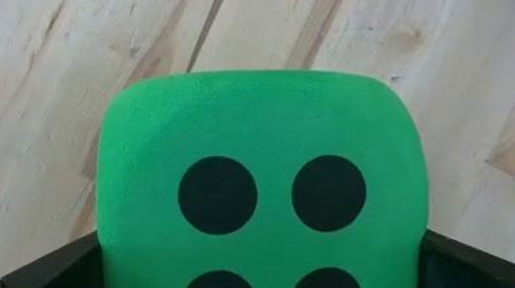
> how far is the green die at pixel (263, 184) away from the gripper tips
Use a full sentence.
Distance from the claw tips to the green die at pixel (263, 184) is estimated at 2.6 centimetres.
